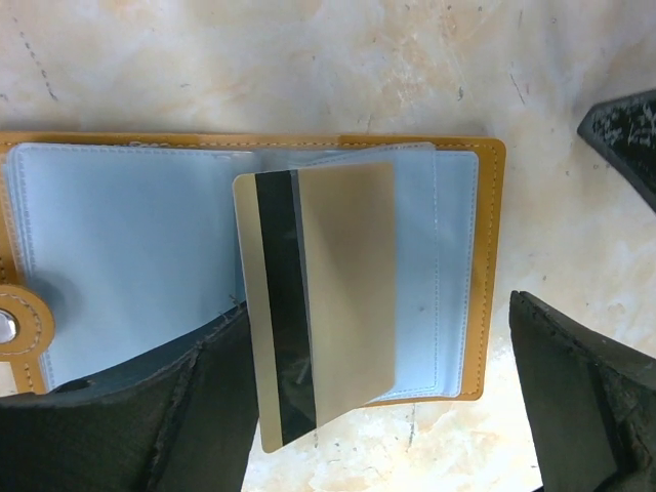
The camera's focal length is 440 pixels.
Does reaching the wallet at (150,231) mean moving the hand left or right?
left

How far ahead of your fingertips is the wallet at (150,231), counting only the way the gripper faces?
around 0.3 in

